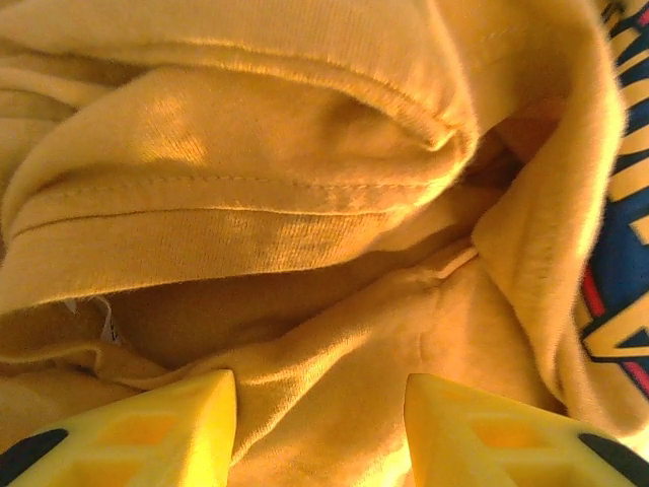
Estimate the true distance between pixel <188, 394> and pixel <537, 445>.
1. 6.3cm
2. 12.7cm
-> 1
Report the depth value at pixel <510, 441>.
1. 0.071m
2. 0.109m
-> 1
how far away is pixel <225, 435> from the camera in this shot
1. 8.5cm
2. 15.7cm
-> 1
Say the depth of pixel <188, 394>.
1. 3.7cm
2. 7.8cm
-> 2
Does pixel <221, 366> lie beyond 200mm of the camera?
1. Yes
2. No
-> 2
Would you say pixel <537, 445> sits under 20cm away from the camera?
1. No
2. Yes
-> 2
